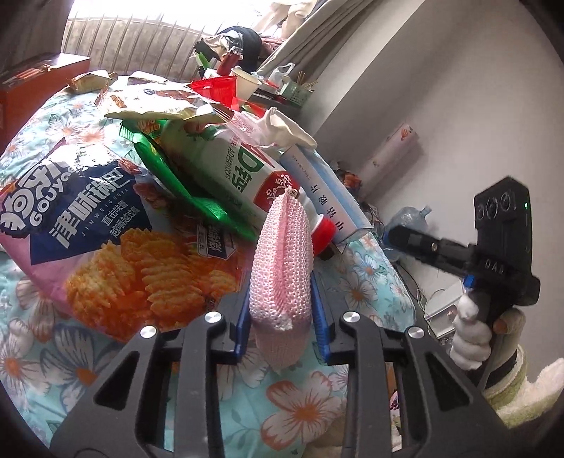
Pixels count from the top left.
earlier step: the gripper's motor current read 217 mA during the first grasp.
Could you estimate how far the white plastic bottle near (243, 175) is from the camera in cm? Tell me briefly. -> Somewhere near 17.5 cm.
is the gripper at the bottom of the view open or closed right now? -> closed around a pink item
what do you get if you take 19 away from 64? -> 45
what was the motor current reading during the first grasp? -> it read 217 mA during the first grasp.
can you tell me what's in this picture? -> a black gripper is holding a pink and white knitted-looking item over a blue floral cloth piled with snack bags, a green and white container and a blue and white box, with another gripper off to the right.
